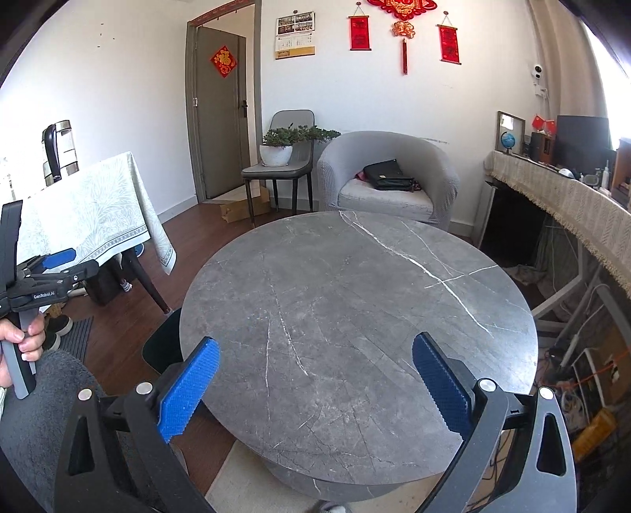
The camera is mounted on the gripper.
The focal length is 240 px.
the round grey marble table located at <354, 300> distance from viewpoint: 28 cm.
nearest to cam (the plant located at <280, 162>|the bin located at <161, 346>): The bin.
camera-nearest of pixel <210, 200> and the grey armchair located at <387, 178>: The grey armchair located at <387, 178>.
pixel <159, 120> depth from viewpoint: 154 cm.
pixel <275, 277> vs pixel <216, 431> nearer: Pixel <275, 277>.
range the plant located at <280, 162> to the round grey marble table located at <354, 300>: 142 cm.
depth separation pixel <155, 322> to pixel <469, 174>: 45 cm.
